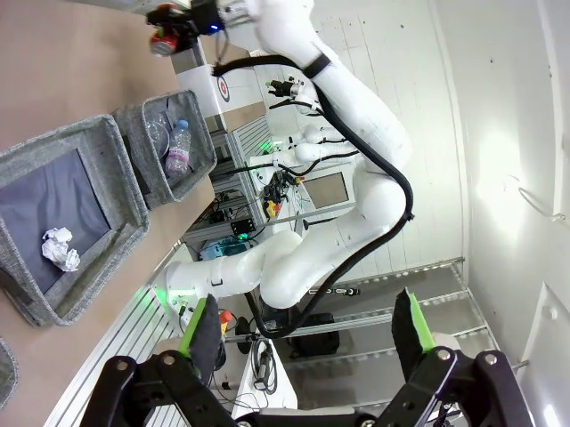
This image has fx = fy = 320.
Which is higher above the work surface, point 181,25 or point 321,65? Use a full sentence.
Of point 181,25 and point 321,65, point 321,65 is higher.

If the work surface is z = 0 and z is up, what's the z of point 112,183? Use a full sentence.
Measured up from the work surface, point 112,183 is at 2.8 cm.

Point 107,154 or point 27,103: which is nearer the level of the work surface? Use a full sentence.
The one that's lower is point 27,103.

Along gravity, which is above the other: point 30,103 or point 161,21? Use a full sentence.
The one that's higher is point 161,21.

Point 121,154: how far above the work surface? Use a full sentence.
Point 121,154 is 7.1 cm above the work surface.

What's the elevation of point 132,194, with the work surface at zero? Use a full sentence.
Relative to the work surface, the height of point 132,194 is 6.0 cm.

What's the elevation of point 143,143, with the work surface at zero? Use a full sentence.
Measured up from the work surface, point 143,143 is at 6.8 cm.

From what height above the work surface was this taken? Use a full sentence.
The lens's height over the work surface is 42.0 cm.

